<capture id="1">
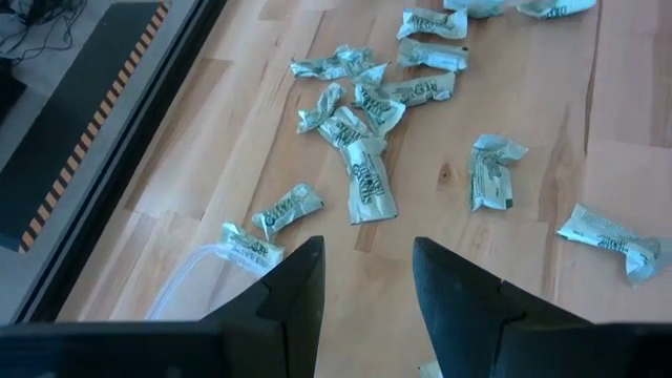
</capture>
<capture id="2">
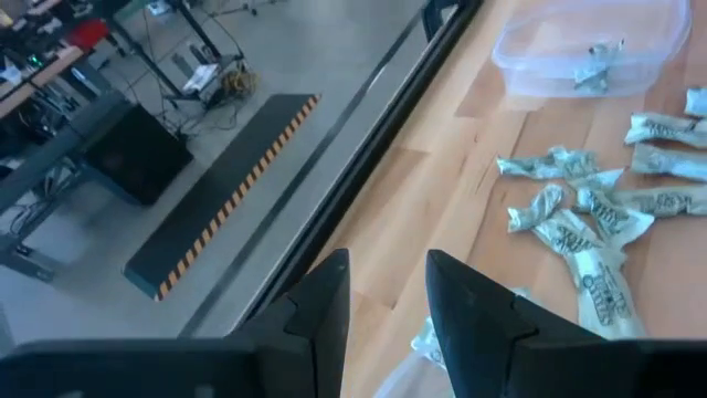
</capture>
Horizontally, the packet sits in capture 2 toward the right.
